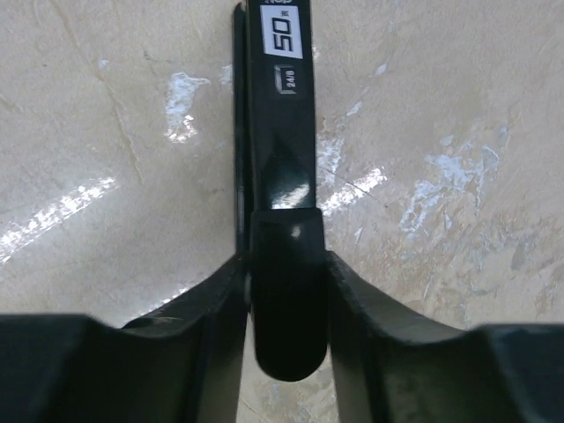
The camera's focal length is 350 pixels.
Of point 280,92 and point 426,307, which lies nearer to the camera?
point 280,92
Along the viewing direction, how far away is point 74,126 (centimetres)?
15.2 centimeters
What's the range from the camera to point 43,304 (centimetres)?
16.9 centimeters
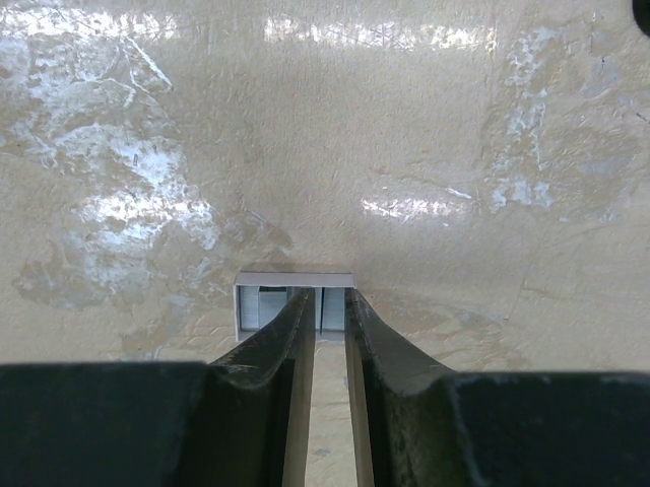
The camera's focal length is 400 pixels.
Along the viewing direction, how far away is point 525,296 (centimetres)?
20.1 centimeters
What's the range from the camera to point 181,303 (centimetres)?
18.9 centimeters
